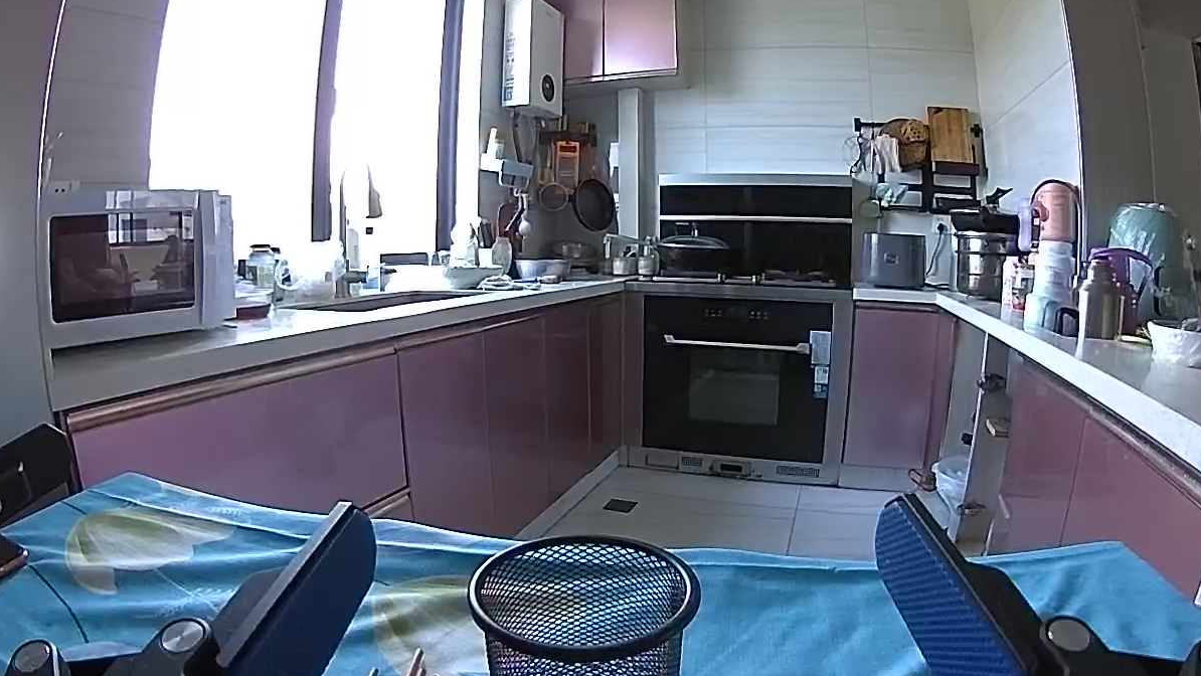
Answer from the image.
Q: Can you tell whether the oven at (744, 368) is broader than 140 cm?
[A] No
[B] Yes
A: [A]
Q: The oven at (744, 368) and the microwave at (135, 264): which is further from the camera?
[A] the microwave
[B] the oven
A: [B]
